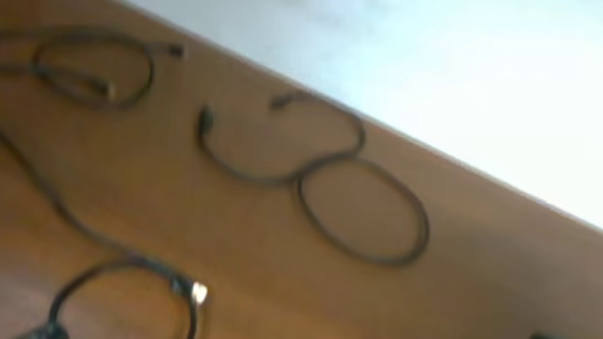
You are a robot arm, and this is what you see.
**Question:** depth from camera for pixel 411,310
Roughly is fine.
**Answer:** 50 centimeters

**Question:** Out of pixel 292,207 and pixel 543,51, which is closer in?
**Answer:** pixel 292,207

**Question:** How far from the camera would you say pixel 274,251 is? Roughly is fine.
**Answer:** 50 centimeters

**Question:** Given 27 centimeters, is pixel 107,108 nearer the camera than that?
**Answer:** no

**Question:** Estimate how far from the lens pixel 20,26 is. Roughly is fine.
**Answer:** 63 centimeters

